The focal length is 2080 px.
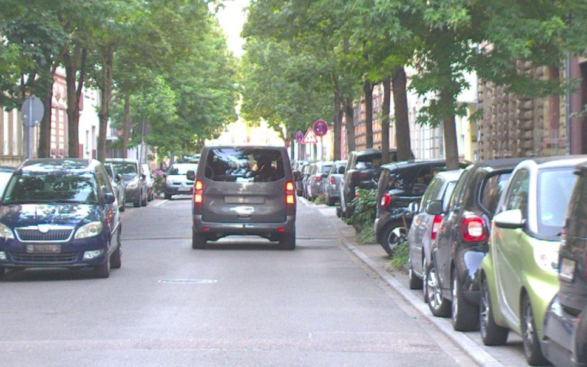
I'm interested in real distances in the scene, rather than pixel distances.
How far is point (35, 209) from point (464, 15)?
632 cm

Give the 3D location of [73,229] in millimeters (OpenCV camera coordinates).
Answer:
(-2901, 604, 27447)

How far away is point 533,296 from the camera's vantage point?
15.9 meters

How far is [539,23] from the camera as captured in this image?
27826 millimetres

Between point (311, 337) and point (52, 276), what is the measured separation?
10672 mm

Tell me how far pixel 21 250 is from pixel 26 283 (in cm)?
44

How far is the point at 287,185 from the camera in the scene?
36.4 m

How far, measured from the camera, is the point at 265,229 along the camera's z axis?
3627 centimetres

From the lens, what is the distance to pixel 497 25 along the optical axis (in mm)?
29076

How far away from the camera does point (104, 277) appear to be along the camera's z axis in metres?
28.4

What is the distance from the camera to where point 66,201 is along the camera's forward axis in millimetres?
28120

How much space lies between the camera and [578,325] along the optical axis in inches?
478

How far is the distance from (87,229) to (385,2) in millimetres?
4935

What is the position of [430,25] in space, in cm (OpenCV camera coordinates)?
(187, -214, 2828)

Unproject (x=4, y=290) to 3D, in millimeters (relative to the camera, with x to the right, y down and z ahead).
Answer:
(-3659, 1342, 26335)

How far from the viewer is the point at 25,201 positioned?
28194 millimetres
